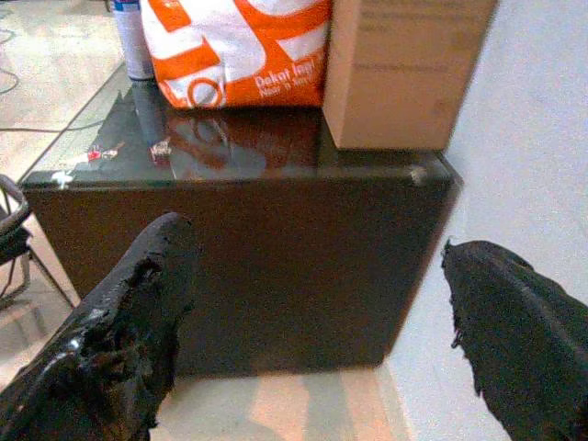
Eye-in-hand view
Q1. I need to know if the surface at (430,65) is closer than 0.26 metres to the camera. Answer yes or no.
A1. No.

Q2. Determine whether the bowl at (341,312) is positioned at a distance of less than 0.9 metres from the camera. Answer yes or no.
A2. Not in this picture.

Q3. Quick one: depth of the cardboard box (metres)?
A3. 0.461

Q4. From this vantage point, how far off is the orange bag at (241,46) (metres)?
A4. 0.550

